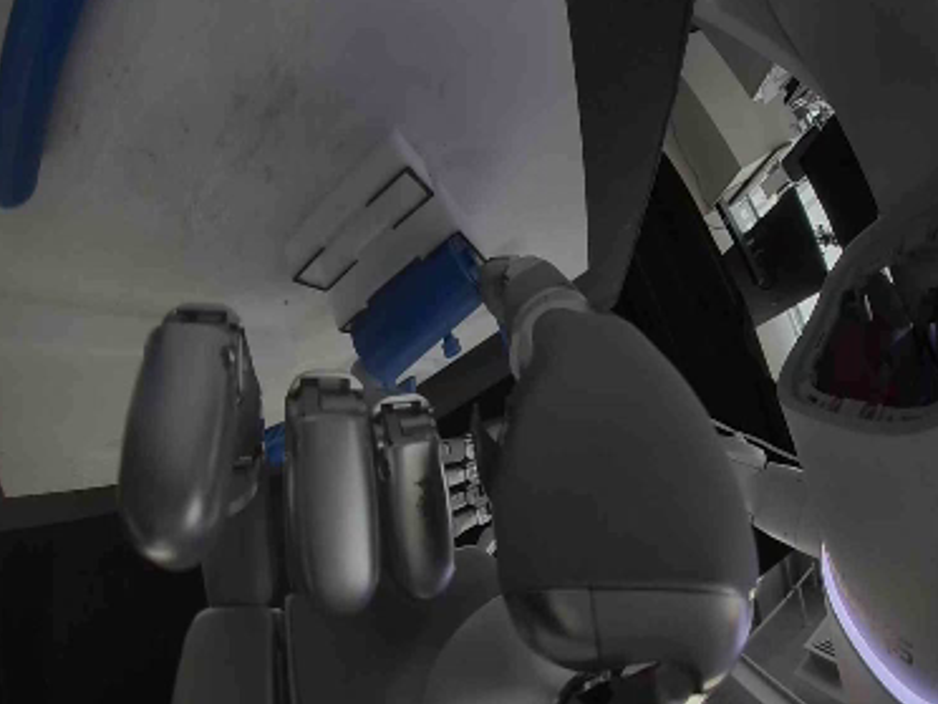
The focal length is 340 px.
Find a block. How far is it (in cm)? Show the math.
Pixel: (417, 311)
Endpoints: (359, 359), (477, 260)
Apparent size = √((477 − 359)² + (359 − 260)²) = 154 px
True size ≈ 5.9 cm
Depth = focal length × true size / apparent size = 340 × 5.9 / 154 = 13.0 cm
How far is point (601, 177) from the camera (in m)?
0.190
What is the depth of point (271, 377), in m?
0.193
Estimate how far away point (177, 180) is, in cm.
6.9
